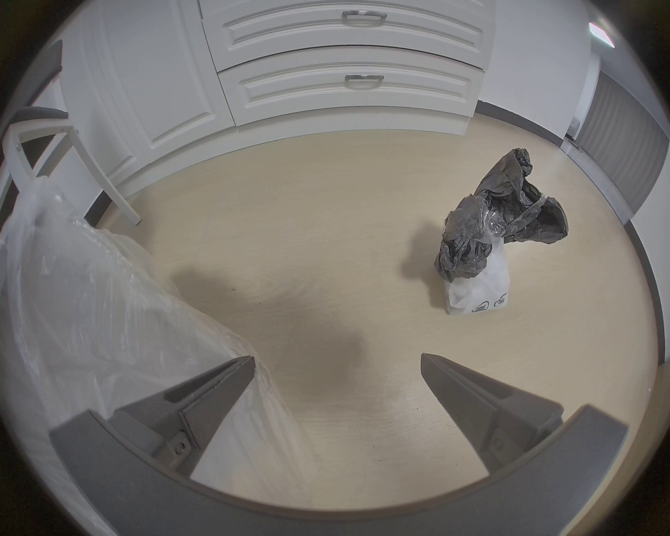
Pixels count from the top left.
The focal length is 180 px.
The distance between the camera and the spot at (311,431) comes out to 6.2 inches.
From the look of it, the spot at (415,410) is 6.3 inches from the camera.
In this image, the depth of the spot at (334,380) is roughly 7.3 inches.
Relative to the camera, the spot at (257,146) sits at a depth of 19.9 inches.
